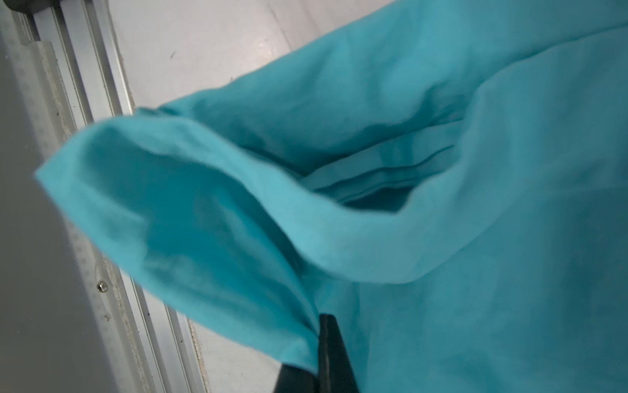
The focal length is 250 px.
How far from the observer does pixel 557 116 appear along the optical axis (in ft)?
0.33

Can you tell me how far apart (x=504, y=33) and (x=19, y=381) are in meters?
0.53

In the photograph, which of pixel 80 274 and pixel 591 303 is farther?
pixel 80 274

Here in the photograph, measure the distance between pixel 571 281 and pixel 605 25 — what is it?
0.10 meters

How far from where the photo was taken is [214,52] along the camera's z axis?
0.500 feet

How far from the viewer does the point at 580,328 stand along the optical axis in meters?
0.12

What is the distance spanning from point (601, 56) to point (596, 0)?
0.02 m

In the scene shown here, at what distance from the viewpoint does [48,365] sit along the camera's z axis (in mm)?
281

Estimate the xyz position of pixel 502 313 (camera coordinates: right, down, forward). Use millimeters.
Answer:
(98, 56, 131)

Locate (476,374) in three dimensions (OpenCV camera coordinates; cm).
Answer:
(8.9, 9.0, 14.1)

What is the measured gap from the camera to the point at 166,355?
226mm

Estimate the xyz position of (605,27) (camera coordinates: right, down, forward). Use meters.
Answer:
(0.116, -0.062, 0.096)

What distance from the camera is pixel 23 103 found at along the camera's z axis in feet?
0.68

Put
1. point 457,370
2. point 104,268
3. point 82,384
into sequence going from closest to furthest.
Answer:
point 457,370, point 104,268, point 82,384

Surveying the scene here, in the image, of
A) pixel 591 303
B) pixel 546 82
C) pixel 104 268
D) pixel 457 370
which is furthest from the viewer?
pixel 104 268

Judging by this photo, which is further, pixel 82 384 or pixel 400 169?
pixel 82 384

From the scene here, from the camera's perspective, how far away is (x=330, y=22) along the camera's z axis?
0.13m

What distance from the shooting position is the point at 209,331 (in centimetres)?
20.5

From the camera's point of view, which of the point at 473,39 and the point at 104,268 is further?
the point at 104,268

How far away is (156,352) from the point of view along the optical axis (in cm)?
22.9

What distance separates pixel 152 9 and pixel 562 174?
0.24 m

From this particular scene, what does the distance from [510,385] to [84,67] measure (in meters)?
0.33

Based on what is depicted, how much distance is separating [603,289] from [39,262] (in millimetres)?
415
